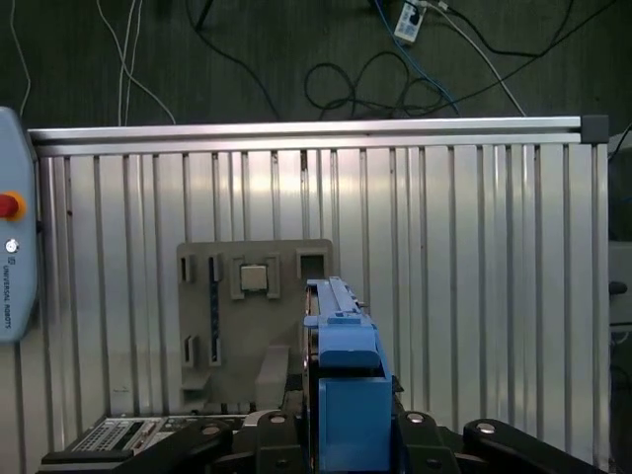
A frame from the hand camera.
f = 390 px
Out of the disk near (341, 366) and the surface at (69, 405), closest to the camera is the disk near (341, 366).
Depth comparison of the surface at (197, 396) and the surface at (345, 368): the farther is the surface at (197, 396).
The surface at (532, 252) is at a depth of 536 mm.
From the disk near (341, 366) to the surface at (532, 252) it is 515 mm.
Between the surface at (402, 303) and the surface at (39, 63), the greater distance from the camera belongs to the surface at (39, 63).
